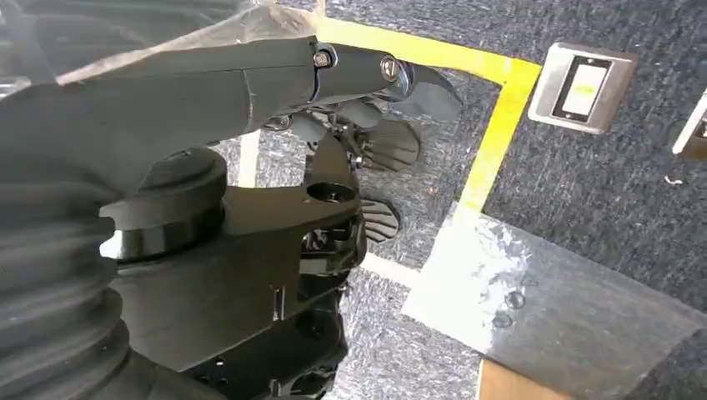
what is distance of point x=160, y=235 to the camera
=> about 202 mm
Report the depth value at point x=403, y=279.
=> about 773 mm
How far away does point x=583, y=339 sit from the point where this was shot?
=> about 683 mm
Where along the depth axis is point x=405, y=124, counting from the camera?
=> about 653 mm
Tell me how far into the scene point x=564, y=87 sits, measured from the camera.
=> about 550 mm
